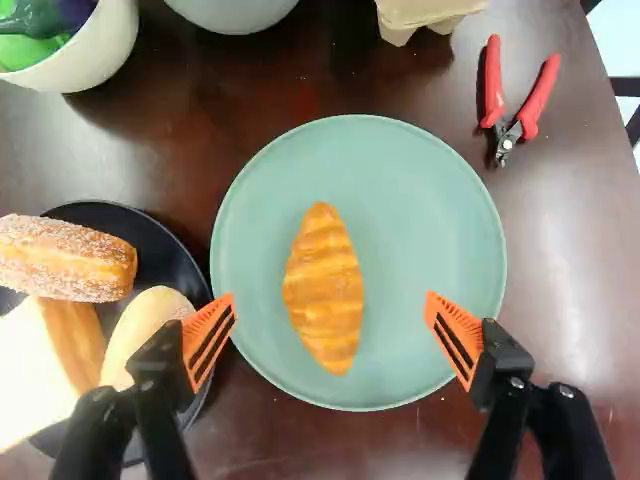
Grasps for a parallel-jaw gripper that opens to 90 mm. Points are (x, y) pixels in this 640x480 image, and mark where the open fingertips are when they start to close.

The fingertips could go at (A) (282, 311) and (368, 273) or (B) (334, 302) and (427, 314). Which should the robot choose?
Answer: A

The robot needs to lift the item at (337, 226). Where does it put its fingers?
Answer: [[273, 285], [373, 287]]

